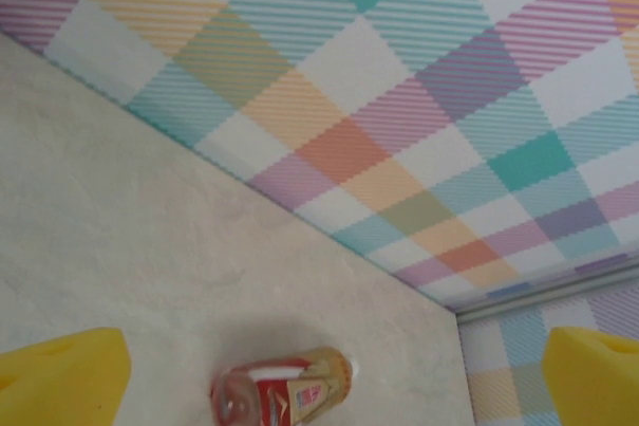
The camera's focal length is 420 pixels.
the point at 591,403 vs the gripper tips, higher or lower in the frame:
lower
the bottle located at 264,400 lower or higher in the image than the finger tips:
lower
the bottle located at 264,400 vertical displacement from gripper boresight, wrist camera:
down: 9.5 inches
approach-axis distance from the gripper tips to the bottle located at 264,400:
6.7 inches
